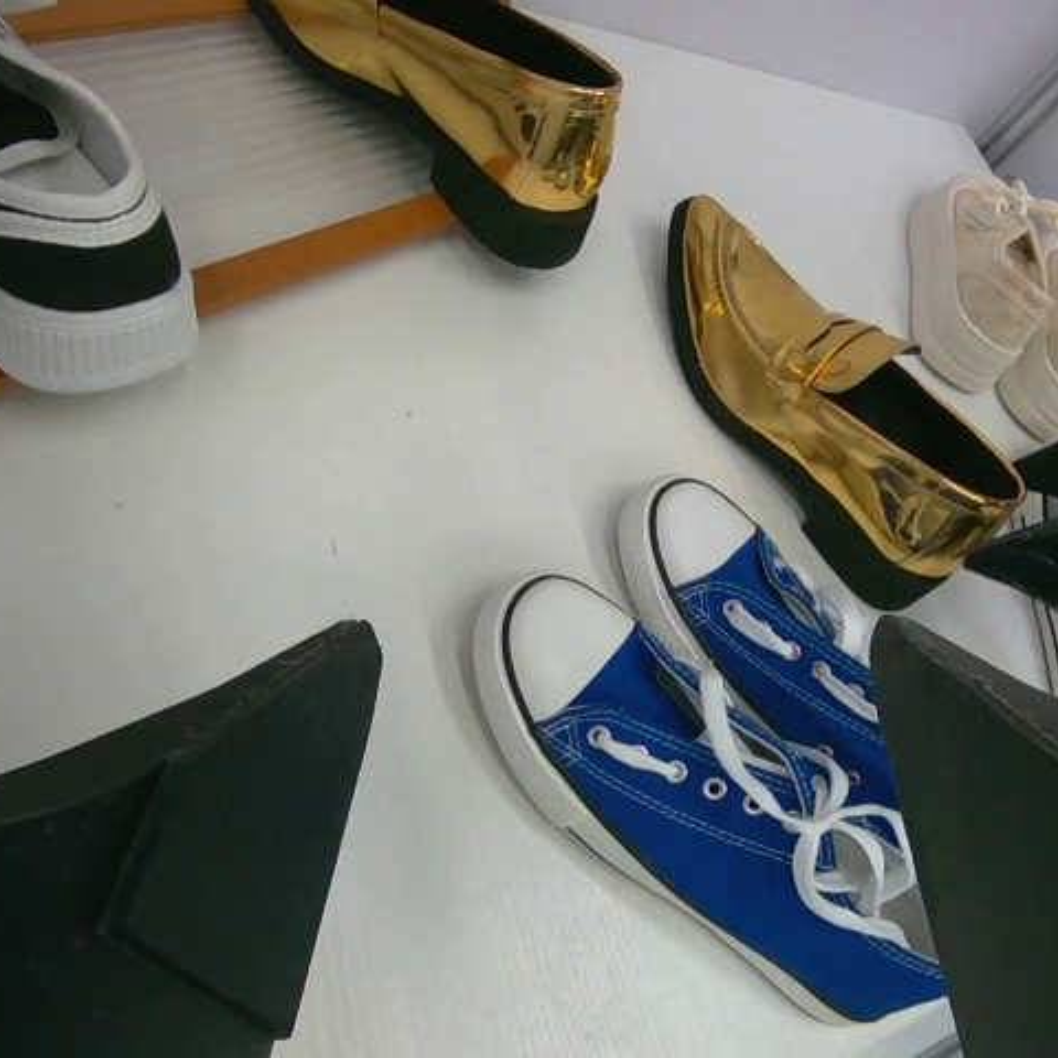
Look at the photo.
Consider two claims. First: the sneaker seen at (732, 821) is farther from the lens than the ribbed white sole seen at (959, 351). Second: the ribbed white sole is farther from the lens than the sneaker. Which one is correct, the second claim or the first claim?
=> The second claim
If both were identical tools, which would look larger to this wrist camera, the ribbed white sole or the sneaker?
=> The sneaker
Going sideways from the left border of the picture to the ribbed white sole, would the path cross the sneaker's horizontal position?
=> Yes
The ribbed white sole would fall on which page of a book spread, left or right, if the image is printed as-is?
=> Right
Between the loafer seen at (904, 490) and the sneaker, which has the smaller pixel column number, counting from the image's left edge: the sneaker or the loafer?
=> The sneaker
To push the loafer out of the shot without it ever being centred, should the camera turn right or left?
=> Left
